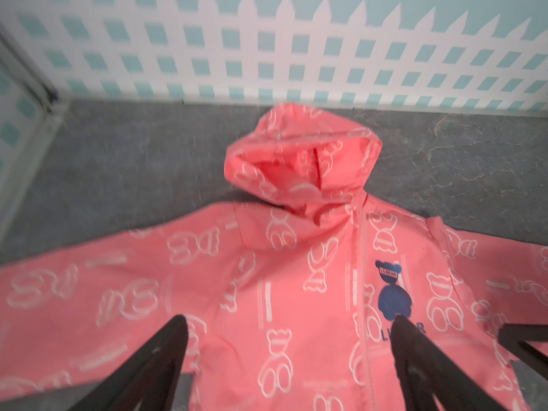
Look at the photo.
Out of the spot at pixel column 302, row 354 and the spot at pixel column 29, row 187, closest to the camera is the spot at pixel column 302, row 354.
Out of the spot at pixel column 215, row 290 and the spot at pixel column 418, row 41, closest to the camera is the spot at pixel column 215, row 290.
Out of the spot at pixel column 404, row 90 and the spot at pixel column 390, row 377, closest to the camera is the spot at pixel column 390, row 377.
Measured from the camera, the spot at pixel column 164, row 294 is 0.282 m away.
